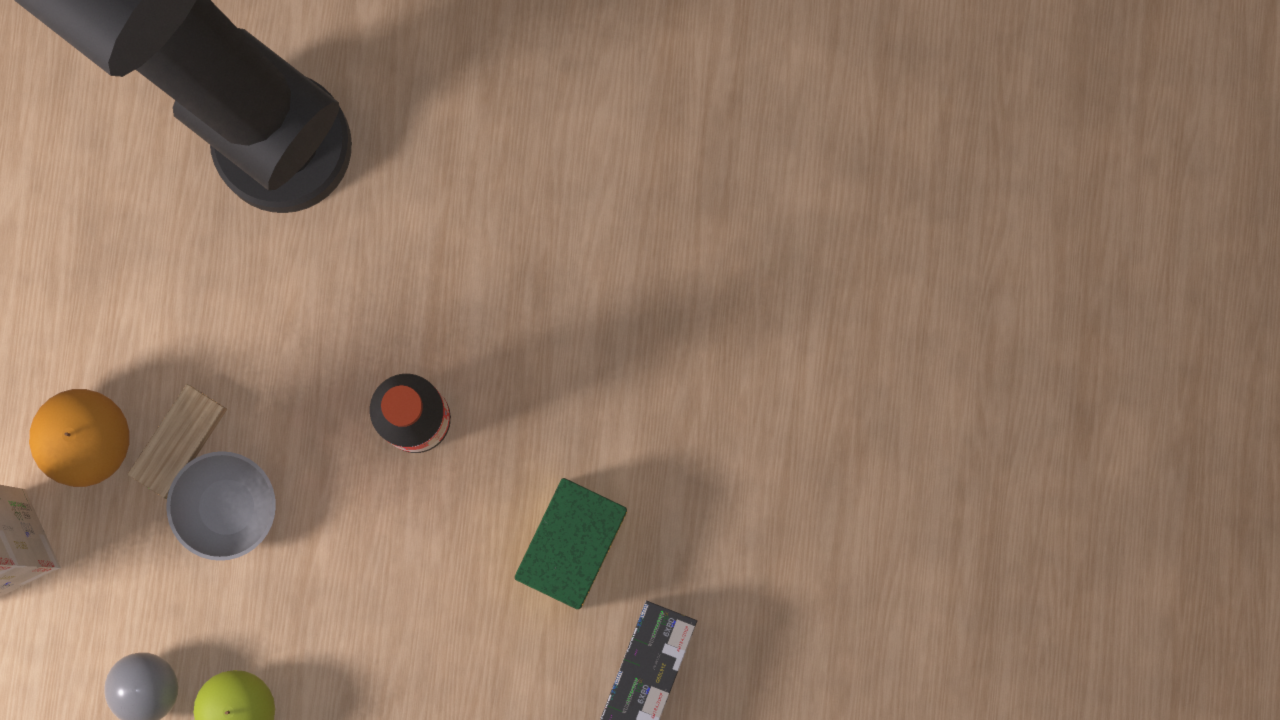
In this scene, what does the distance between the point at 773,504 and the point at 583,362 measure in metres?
0.19

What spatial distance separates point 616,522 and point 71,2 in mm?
732

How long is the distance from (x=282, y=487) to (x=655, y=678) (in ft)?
1.10

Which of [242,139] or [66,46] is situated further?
[66,46]

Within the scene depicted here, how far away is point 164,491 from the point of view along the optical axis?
6.180 feet

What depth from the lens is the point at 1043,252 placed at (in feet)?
6.33

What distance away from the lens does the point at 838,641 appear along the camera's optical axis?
74.63 inches

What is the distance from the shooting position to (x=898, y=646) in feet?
6.22

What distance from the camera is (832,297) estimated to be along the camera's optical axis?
1923 millimetres

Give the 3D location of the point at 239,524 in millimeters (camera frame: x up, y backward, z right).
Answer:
(-131, -1897, -319)

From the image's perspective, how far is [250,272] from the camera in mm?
1921

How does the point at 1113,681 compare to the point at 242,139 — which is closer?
the point at 242,139

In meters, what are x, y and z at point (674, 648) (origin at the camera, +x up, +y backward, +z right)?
(-0.225, -1.856, 0.027)

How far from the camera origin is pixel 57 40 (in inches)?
76.33

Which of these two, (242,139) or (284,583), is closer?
(242,139)

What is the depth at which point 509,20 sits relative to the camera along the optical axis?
1943 mm

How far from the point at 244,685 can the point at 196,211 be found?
0.39 m
